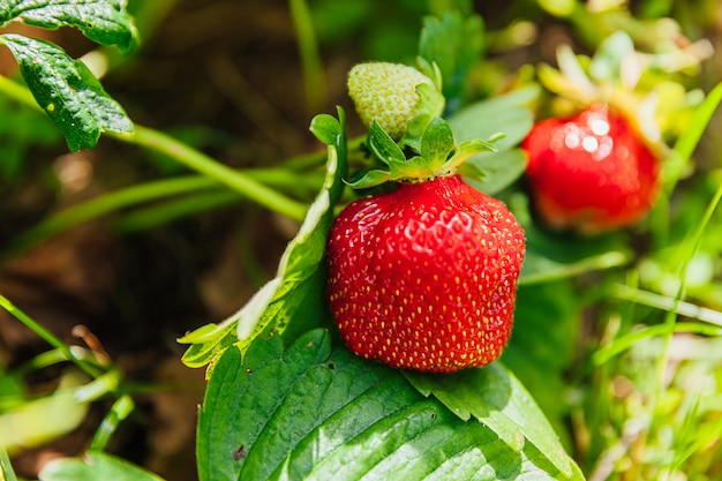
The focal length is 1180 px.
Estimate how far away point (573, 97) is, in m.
0.258
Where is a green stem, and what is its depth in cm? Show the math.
Pixel: (213, 170)
Edges: (107, 133), (303, 213)
Apparent size = √((303 − 107)² + (213 − 133)²) = 212 px
Actual size ≈ 4.1 cm
Depth = focal length × actual size / apparent size = 1180 × 4.1 / 212 = 22.8 cm
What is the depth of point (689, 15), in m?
0.301
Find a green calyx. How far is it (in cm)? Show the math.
Pixel: (421, 157)
Edges: (347, 182), (497, 137)
Apparent size = √((497 − 347)² + (182 − 137)²) = 157 px
Actual size ≈ 2.6 cm
Depth = focal length × actual size / apparent size = 1180 × 2.6 / 157 = 19.5 cm
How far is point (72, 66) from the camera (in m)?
0.193
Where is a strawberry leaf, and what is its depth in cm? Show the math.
Pixel: (294, 269)
Edges: (209, 373), (343, 112)
Apparent size = √((343 − 209)² + (373 − 112)²) = 293 px
Actual size ≈ 4.8 cm
Depth = focal length × actual size / apparent size = 1180 × 4.8 / 293 = 19.3 cm
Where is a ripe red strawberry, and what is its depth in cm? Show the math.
Pixel: (425, 276)
Edges: (330, 301), (524, 246)
Apparent size = √((524 − 330)² + (301 − 246)²) = 202 px
Actual size ≈ 3.4 cm
Depth = focal length × actual size / apparent size = 1180 × 3.4 / 202 = 19.9 cm
